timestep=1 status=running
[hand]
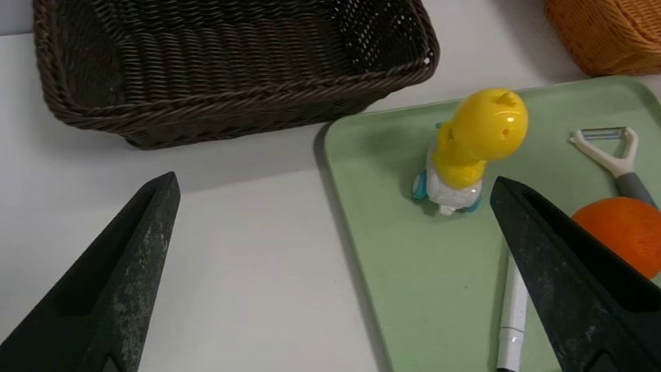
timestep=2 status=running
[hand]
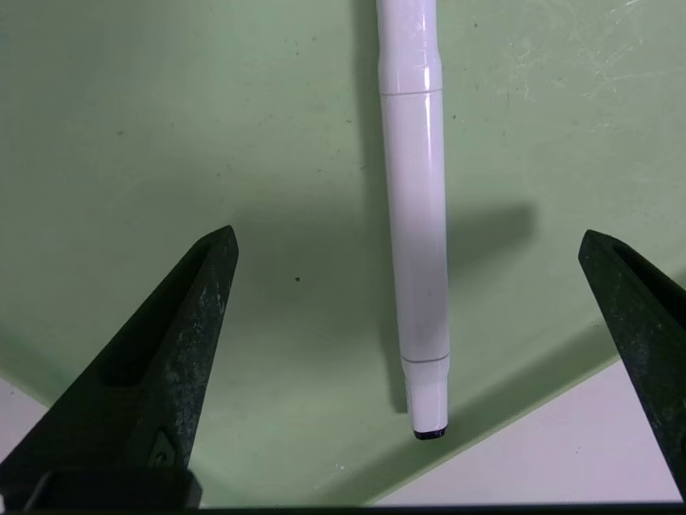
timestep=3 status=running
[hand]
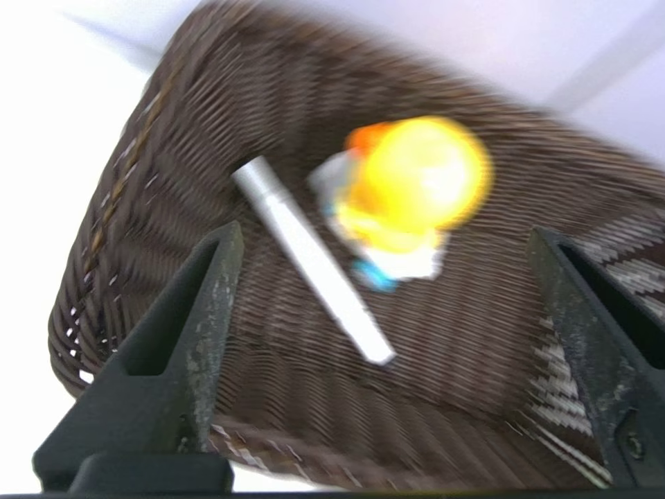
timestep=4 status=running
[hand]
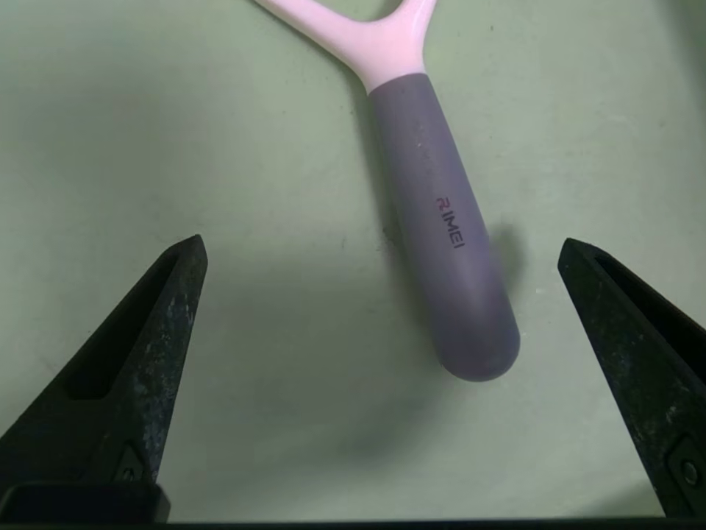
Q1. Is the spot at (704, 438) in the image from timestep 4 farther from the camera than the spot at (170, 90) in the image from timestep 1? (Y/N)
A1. N

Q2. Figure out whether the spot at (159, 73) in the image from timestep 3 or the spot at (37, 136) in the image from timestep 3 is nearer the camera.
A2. spot at (159, 73) in the image from timestep 3

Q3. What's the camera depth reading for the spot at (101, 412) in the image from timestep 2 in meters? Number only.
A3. 0.071

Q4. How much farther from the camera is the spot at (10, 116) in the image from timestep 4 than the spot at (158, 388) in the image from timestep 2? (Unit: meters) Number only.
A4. 0.064

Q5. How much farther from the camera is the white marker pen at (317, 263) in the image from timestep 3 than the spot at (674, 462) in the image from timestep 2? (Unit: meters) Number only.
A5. 0.193

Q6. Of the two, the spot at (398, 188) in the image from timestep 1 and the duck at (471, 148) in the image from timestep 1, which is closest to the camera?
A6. duck at (471, 148) in the image from timestep 1

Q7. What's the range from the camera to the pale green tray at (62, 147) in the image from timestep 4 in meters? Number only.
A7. 0.141

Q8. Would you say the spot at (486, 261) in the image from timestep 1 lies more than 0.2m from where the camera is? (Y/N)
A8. Y

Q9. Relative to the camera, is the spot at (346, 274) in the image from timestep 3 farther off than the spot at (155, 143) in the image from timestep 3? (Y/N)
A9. Y

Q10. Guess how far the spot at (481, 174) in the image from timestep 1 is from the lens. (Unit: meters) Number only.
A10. 0.364

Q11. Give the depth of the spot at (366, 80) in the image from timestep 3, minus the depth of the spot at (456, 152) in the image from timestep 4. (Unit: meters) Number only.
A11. 0.109

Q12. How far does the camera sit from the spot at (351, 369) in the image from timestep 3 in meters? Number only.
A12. 0.289

